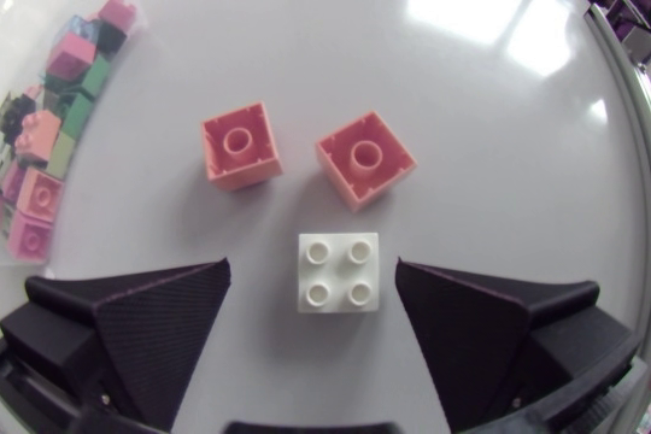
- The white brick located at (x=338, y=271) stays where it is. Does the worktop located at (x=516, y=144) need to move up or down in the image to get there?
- Down
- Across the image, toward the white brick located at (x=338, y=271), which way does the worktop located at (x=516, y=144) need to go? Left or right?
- Left
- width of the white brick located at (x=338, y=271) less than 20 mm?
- Nope
